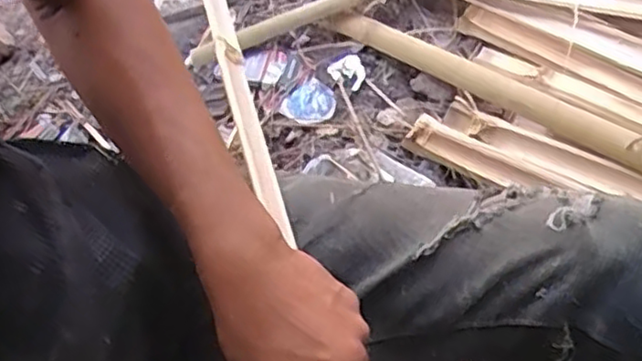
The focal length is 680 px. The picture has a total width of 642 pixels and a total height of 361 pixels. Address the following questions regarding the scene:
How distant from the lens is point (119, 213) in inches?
17.85

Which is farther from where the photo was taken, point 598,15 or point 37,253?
point 598,15

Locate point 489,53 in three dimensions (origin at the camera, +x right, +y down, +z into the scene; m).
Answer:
(0.216, -0.163, 0.863)

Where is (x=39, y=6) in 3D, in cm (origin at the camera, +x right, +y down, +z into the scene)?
(-19.3, -11.9, 46.4)

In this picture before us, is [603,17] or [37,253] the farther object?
[603,17]

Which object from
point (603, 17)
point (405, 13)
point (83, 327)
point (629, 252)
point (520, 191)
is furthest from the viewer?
point (405, 13)

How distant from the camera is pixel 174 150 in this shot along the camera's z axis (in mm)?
425

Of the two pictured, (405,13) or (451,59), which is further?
(405,13)

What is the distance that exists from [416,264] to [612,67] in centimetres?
46.9

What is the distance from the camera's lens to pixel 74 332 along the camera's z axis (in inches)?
15.32

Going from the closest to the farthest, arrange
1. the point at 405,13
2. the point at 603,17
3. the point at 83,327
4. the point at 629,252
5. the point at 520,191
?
the point at 83,327 → the point at 629,252 → the point at 520,191 → the point at 603,17 → the point at 405,13

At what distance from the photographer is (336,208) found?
0.503m

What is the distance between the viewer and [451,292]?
45.9 cm

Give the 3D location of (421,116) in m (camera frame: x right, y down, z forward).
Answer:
(0.124, -0.080, 0.836)

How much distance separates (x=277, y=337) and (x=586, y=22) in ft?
2.019

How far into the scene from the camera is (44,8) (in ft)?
1.519

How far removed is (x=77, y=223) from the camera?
422mm

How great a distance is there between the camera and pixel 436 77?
2.809ft

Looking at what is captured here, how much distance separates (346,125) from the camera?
2.777 feet

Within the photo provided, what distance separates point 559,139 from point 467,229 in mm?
351

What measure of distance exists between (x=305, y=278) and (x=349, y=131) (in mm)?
442

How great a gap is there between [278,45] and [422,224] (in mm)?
519

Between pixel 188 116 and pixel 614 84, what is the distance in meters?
0.554
